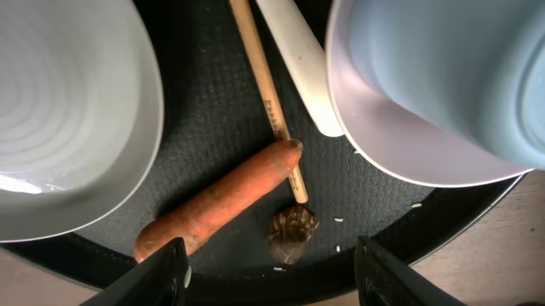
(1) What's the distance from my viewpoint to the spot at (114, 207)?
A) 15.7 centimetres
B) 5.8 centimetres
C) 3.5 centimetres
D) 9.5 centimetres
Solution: A
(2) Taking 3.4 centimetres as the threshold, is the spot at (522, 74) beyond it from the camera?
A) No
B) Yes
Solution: B
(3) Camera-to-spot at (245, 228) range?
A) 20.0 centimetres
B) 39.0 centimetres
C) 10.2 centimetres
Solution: A
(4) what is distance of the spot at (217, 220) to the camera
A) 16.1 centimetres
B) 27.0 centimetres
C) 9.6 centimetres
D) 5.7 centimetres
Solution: A
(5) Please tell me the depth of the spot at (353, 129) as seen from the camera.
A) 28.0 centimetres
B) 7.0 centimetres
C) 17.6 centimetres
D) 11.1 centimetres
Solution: D
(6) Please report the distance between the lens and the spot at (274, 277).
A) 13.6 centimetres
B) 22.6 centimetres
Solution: B
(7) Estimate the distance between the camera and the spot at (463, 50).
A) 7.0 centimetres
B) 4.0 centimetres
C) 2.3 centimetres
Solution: A
